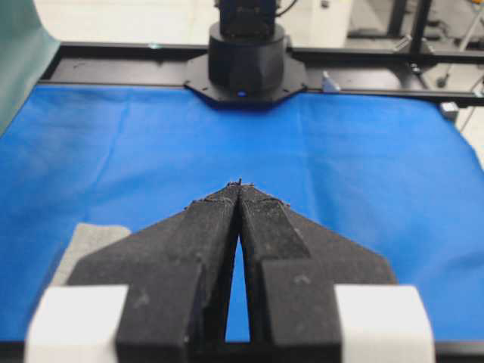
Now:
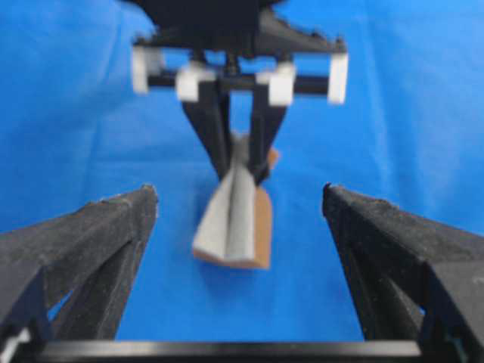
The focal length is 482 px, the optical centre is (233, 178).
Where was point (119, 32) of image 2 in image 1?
[112, 150]
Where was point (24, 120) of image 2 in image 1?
[23, 204]
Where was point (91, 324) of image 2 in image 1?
on the gripper
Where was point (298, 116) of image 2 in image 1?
hidden
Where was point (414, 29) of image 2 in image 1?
[342, 163]
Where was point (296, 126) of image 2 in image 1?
hidden
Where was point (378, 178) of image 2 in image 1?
hidden
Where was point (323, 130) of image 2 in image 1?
hidden
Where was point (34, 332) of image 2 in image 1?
on the gripper
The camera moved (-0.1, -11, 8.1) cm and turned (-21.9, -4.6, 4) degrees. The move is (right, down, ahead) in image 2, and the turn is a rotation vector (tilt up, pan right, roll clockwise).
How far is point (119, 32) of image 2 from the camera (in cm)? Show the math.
In image 1: (112, 150)
Lens distortion: small
With the camera's turn undone = (112, 150) rotated by (21.9, 4.6, -4) degrees = (134, -38)
Parallax in y = -38 - 32 = -70 px
Pixels from centre = -38 - 178 = -216 px
Depth = (focal length * move down - pixels from centre * move ahead) / parallax = (482 * (-11) - (-216) * 8.1) / (-70) = (-5302 - (-1749.6)) / (-70) = -3552.4 / (-70) = 50.7 cm
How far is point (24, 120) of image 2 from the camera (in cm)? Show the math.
In image 1: (23, 204)
Lens distortion: small
With the camera's turn undone = (23, 204) rotated by (21.9, 4.6, -4) degrees = (55, 30)
Parallax in y = 30 - 120 = -90 px
Pixels from centre = 30 - 178 = -148 px
Depth = (focal length * move down - pixels from centre * move ahead) / parallax = (482 * (-11) - (-148) * 8.1) / (-90) = (-5302 - (-1198.8)) / (-90) = -4103.2 / (-90) = 45.6 cm
